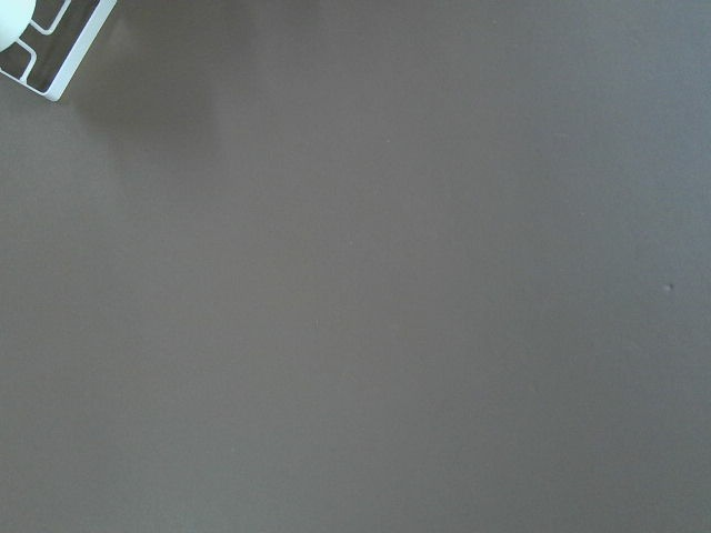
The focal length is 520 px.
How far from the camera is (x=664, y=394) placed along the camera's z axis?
372mm

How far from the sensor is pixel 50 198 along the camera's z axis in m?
0.408

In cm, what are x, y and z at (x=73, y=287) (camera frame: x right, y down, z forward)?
(-22.0, 1.4, 40.3)

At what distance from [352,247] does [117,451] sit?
238mm

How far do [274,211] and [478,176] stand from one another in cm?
15.7

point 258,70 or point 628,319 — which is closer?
point 628,319

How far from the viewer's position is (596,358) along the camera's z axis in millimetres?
376

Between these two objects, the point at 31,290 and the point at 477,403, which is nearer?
the point at 477,403

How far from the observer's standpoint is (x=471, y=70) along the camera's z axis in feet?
1.294

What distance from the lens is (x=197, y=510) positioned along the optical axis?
387 mm

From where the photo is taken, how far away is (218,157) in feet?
1.319

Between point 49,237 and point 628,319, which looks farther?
point 49,237

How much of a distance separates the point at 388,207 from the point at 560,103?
151 millimetres

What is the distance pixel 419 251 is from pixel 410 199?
40mm

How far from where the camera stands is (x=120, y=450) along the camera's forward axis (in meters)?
0.393

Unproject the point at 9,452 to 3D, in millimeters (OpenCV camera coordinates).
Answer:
(-269, 142, 398)

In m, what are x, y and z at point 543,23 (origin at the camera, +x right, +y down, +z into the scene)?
(0.143, -0.187, 0.393)

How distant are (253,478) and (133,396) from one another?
4.36 inches

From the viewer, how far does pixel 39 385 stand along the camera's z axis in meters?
0.400

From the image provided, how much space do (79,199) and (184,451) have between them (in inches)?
8.39

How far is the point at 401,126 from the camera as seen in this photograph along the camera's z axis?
0.395m
